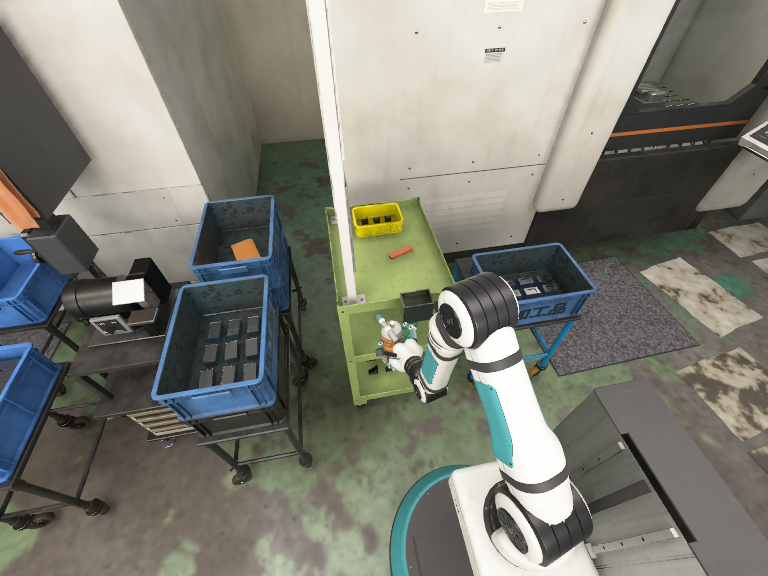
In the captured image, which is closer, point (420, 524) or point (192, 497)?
point (420, 524)

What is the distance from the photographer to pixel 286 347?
144.4 cm

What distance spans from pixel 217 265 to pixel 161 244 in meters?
0.883

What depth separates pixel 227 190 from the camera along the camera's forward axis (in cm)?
215.0

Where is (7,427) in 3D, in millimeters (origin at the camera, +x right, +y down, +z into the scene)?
(-1255, 465, 1159)

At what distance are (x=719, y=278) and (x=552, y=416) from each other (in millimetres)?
1776

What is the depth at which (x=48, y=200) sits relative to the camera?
1.259 m

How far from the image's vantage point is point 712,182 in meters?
2.283

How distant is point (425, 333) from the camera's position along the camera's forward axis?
1513 millimetres

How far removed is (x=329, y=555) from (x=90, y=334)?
129.6cm

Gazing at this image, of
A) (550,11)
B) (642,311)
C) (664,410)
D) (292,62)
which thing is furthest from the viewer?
(292,62)

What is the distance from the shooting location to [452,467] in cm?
147.1

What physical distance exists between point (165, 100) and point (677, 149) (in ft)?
8.914

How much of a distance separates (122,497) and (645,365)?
2788 mm

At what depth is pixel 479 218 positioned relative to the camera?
2.175 m

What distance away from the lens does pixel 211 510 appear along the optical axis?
1555 millimetres

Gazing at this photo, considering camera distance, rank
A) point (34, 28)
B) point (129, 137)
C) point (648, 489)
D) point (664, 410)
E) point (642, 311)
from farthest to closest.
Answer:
1. point (642, 311)
2. point (129, 137)
3. point (34, 28)
4. point (664, 410)
5. point (648, 489)

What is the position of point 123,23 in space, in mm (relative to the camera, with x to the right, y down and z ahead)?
(-925, -939, 1235)

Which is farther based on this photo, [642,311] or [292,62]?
[292,62]

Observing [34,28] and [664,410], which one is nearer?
[664,410]

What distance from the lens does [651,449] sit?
501mm

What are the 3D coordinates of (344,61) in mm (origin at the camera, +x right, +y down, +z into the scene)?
(-160, -919, 1410)

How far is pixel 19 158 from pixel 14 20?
47.5cm
